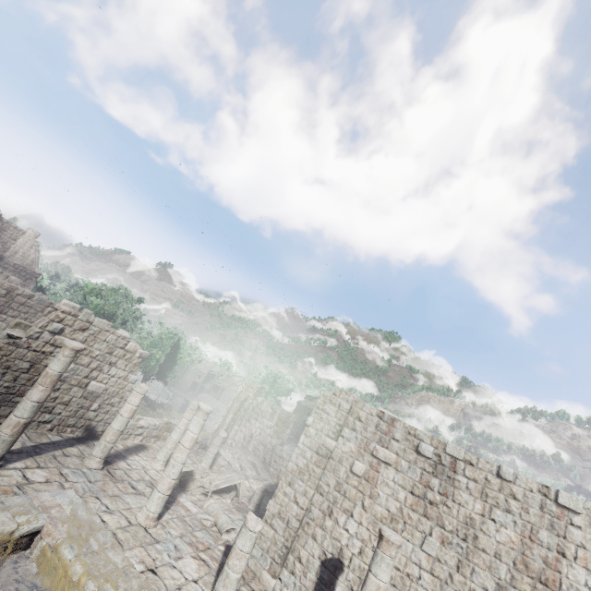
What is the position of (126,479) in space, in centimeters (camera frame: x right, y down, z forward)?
(-674, 737, 1182)

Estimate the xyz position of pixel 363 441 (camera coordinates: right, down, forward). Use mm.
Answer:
(2534, 5464, 11031)

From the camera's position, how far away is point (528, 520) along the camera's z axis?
28.2 feet

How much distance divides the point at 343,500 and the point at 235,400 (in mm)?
14451

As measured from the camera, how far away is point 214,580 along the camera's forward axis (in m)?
8.88

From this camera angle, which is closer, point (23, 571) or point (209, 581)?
point (23, 571)

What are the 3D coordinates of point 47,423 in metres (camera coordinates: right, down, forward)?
(-10.13, 5.22, 12.07)

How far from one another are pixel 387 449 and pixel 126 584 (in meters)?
8.24

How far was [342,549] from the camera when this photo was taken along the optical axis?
973cm

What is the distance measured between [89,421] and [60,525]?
7.03 meters

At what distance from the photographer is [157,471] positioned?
1399 cm

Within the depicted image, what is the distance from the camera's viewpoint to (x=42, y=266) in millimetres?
61031

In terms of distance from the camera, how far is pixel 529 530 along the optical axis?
8.50 m

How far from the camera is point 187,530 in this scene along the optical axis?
34.8 feet

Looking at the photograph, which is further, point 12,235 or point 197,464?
point 12,235

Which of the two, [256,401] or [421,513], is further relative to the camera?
[256,401]

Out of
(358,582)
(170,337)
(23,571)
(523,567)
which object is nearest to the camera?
(23,571)

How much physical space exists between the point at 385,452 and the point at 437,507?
6.79 feet

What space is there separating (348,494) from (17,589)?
8805 millimetres

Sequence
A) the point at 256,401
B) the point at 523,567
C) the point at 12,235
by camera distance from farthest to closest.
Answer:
the point at 12,235 > the point at 256,401 > the point at 523,567

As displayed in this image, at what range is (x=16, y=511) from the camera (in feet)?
23.6

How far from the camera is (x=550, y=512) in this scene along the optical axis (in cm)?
853

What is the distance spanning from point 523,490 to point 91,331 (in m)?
16.6
